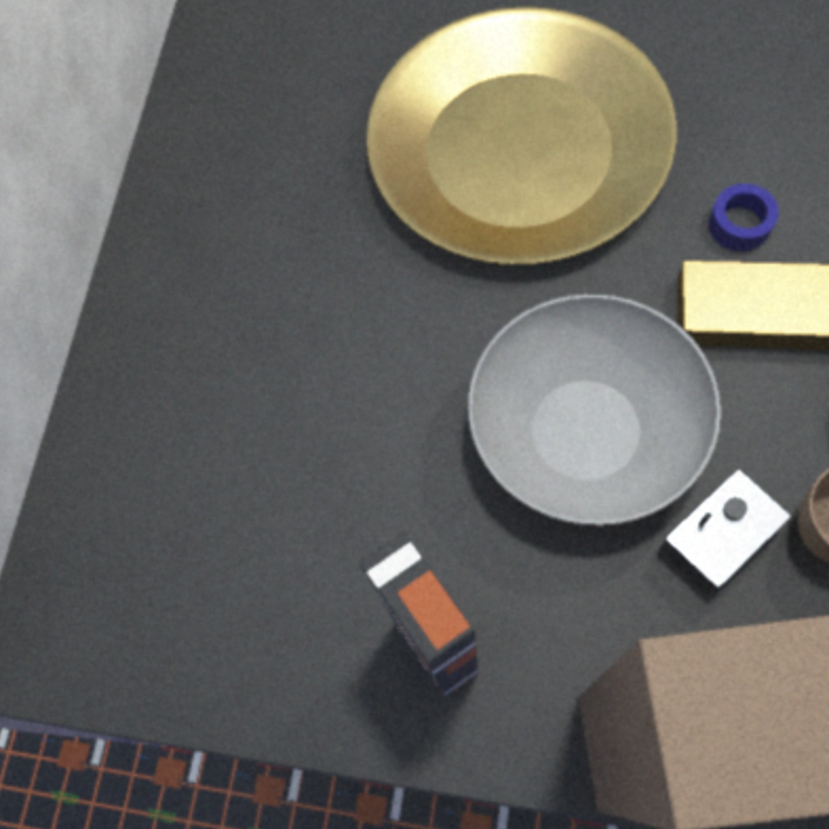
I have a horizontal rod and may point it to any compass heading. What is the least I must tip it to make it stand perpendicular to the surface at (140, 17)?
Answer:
Approximately 0 degrees
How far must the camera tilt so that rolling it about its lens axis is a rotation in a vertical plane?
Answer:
Approximately 67 degrees
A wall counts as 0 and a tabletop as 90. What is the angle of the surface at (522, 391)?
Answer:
Approximately 57 degrees
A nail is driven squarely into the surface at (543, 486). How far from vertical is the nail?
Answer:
Approximately 36 degrees
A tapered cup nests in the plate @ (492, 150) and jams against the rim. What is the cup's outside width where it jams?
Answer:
Approximately 239 mm
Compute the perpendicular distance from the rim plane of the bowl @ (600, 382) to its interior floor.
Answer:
Approximately 46 mm
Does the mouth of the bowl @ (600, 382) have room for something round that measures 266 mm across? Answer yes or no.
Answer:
No
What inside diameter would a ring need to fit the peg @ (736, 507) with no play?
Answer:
Approximately 16 mm
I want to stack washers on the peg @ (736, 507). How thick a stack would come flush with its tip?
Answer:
Approximately 7 mm
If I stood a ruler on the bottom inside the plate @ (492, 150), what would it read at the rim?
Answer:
Approximately 23 mm
